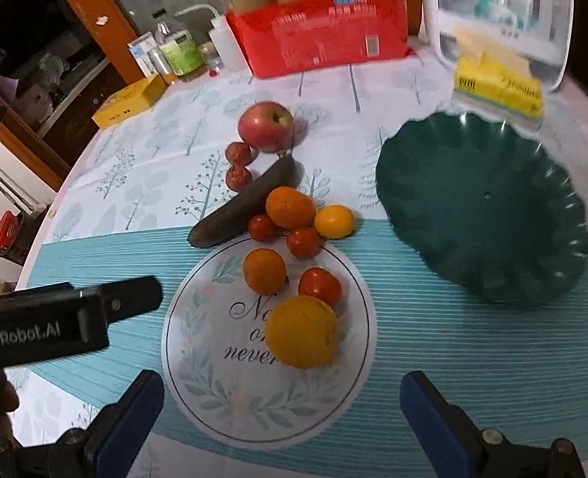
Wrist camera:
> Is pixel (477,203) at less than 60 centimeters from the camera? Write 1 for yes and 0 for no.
1
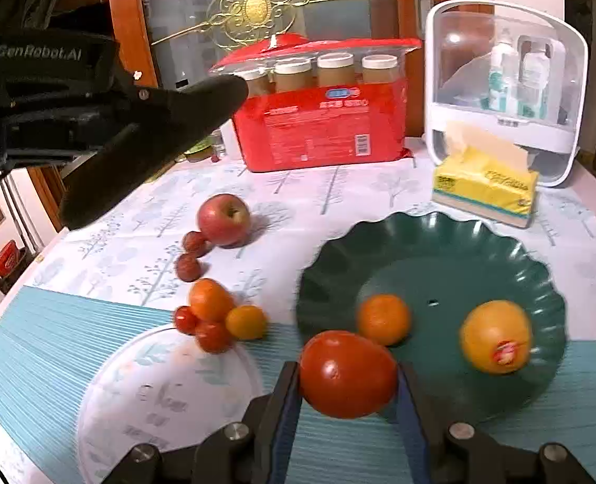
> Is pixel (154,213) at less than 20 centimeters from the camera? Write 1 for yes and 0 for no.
0
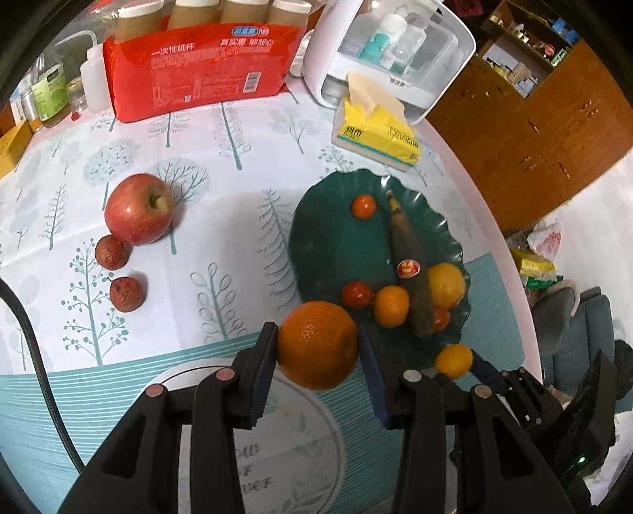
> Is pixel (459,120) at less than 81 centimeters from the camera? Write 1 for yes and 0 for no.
0
